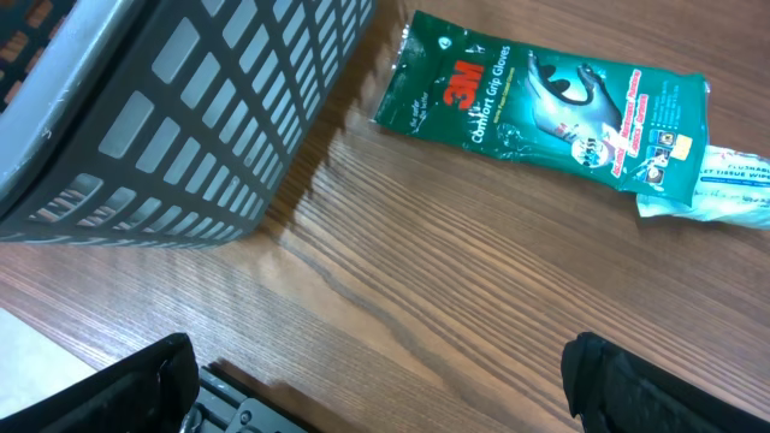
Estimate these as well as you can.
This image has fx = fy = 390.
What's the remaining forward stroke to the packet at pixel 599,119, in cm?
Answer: 30.4 cm
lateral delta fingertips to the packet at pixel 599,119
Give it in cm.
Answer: 20.4 cm to the right
